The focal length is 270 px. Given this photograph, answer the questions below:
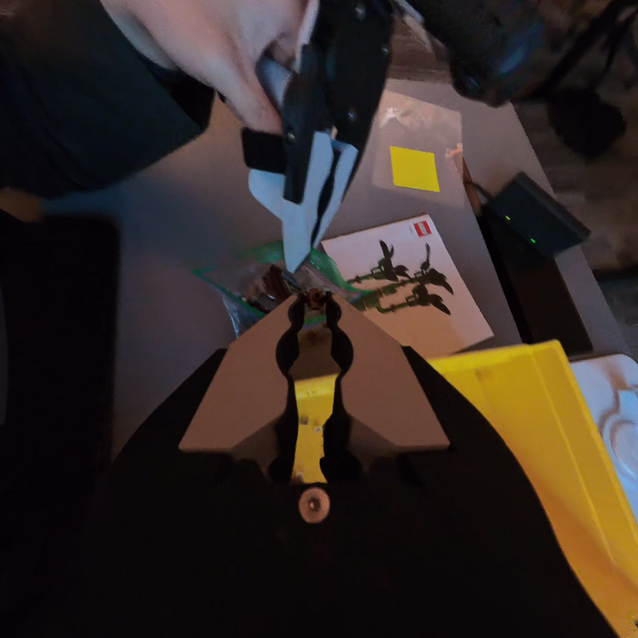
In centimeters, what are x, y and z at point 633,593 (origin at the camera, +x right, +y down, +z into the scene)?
(25.2, 22.0, 21.4)

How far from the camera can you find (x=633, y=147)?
1.844 m

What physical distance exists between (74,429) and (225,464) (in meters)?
0.271

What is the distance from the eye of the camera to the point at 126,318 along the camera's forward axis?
0.950 ft

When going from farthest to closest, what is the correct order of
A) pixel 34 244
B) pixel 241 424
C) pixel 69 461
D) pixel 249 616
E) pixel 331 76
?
pixel 34 244 > pixel 69 461 > pixel 331 76 > pixel 241 424 > pixel 249 616

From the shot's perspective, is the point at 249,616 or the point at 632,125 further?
the point at 632,125

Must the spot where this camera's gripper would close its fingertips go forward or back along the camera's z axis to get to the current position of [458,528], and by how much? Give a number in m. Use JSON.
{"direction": "back", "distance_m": 0.106}

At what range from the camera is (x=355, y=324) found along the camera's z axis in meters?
0.108

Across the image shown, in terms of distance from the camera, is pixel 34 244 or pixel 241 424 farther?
pixel 34 244

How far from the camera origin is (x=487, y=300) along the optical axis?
0.379m

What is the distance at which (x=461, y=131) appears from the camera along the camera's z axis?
479 millimetres

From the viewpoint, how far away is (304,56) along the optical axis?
5.02 inches

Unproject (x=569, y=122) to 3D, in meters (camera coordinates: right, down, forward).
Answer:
(1.558, -1.222, 1.664)

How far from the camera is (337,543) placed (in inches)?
1.79

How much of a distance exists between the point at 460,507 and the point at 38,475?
32.7 cm

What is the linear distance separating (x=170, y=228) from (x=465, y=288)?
39.8 centimetres

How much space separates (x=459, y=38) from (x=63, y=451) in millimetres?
385

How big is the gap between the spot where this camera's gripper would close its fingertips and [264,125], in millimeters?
113

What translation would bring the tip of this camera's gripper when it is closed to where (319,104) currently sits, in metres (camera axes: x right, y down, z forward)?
(0.002, -0.102, -0.009)

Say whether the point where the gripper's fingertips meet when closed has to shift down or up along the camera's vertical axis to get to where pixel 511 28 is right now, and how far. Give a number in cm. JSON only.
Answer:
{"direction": "up", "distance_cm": 10.3}

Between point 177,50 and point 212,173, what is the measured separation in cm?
22.9

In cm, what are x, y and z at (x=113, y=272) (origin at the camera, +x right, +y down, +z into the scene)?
(-22.6, -5.0, 29.4)

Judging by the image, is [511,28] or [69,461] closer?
[511,28]

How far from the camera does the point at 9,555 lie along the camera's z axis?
206 mm

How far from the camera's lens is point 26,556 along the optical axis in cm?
20.7

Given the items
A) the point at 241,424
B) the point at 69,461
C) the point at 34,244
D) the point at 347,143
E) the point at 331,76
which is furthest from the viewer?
the point at 34,244

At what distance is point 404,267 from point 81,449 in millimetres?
401
